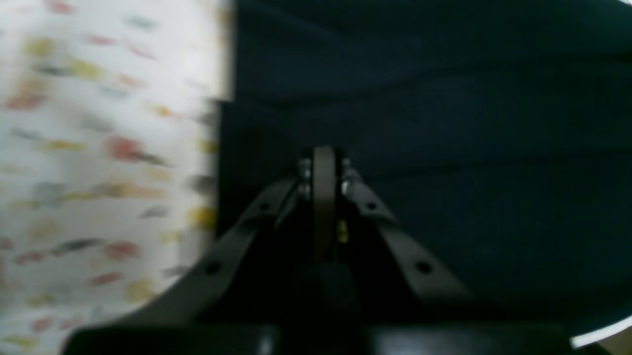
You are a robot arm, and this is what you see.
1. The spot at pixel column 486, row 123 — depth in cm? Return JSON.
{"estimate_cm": 15.3}
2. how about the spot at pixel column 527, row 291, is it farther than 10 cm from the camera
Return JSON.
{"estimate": true}
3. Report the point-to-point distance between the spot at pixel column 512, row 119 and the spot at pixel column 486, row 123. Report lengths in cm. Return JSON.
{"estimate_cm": 1.5}
